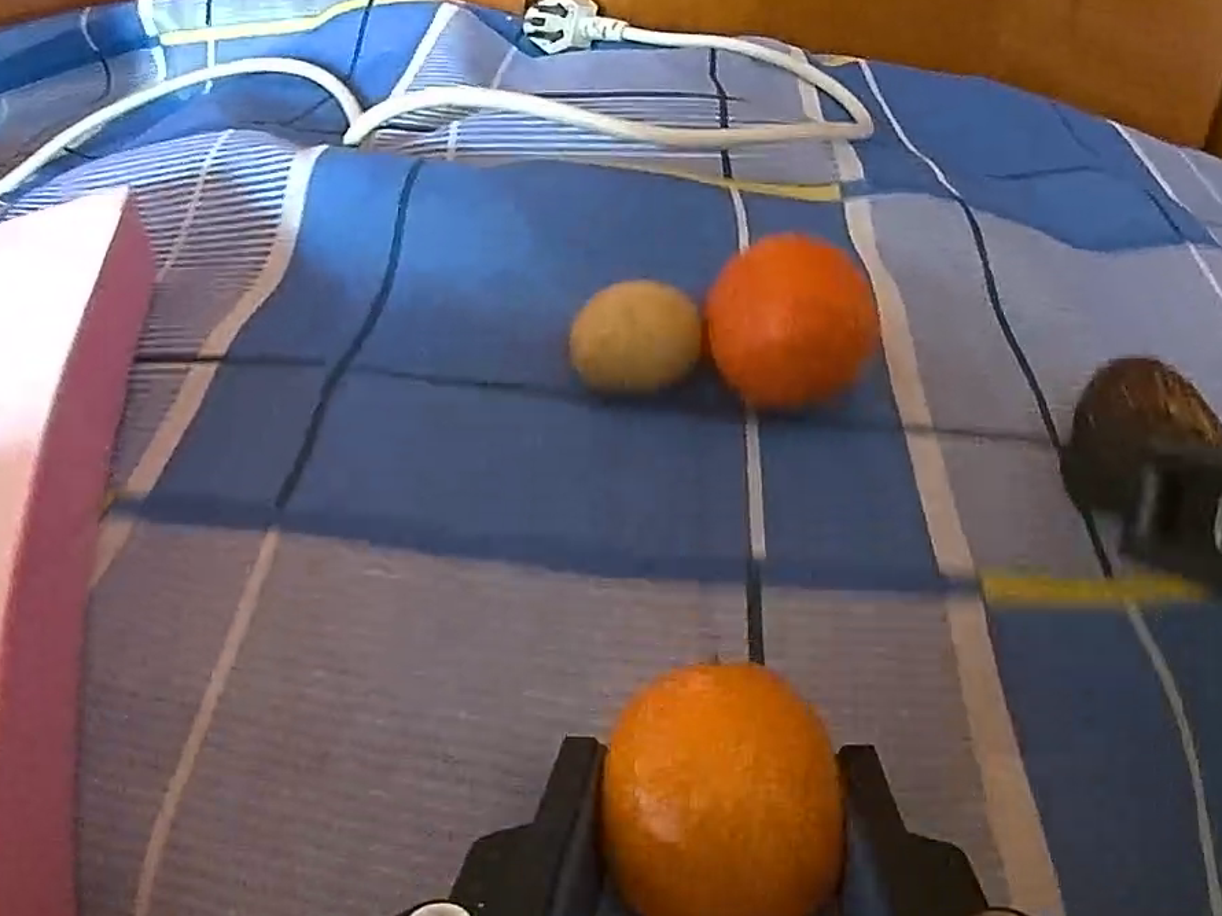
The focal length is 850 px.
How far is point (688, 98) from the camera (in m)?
0.267
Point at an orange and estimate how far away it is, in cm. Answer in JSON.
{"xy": [717, 788], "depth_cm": 9.6}
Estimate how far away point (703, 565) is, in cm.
15.4
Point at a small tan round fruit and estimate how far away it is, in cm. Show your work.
Location: (640, 335)
Edges: (570, 337), (702, 337)
Size in the image = 702 - 570 = 132 px
Actual size: about 2.8 cm
Distance = focal length * actual size / size in the image = 850 * 2.8 / 132 = 18.0 cm
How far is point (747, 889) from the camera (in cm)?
9.4
